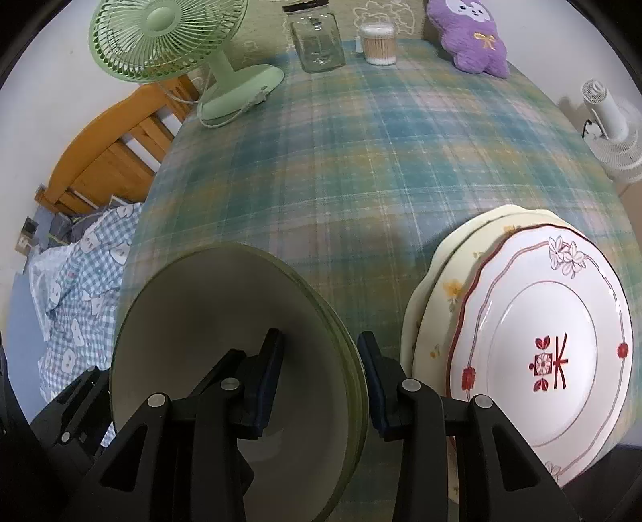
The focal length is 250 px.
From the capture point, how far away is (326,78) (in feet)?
0.982

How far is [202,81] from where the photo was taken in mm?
394

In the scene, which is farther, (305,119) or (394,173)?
(305,119)

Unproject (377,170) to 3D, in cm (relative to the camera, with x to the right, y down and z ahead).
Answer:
(5.4, -9.9, 21.3)

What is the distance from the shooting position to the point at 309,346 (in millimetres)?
102

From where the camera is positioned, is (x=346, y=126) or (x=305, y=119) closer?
(x=346, y=126)

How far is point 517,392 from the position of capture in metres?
0.104

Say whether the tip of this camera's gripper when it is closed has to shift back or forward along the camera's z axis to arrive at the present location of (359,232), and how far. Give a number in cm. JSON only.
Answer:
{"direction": "forward", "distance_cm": 6.6}

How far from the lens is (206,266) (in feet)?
0.347

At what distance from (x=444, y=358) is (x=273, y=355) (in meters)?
0.085

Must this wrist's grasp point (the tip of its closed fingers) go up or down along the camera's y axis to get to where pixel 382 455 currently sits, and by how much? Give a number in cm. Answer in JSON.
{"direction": "down", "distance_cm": 8.9}

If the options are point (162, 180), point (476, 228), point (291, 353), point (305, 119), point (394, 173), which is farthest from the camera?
point (162, 180)

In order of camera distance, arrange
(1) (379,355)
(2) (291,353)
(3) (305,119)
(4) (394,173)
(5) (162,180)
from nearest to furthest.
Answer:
(1) (379,355) < (2) (291,353) < (4) (394,173) < (3) (305,119) < (5) (162,180)

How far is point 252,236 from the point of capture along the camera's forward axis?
0.217m

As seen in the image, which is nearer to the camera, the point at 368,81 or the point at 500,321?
the point at 500,321

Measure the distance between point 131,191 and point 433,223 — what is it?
94.3 centimetres

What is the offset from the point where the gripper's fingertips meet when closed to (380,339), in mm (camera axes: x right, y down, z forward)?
(41, 8, 34)

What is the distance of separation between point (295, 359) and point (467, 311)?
9.0 centimetres

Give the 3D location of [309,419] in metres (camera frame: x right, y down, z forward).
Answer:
(-0.005, 0.072, 0.109)

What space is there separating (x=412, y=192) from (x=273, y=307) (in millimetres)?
160

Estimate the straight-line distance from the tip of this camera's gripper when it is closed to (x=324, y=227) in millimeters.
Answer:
107

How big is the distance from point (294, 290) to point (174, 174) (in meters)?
0.329

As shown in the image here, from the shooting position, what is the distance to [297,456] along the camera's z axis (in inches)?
4.03

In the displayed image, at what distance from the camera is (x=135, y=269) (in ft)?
0.808

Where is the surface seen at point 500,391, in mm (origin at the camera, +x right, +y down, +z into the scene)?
(110, 70, 108)

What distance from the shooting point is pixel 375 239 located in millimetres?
190

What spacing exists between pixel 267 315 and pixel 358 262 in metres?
0.094
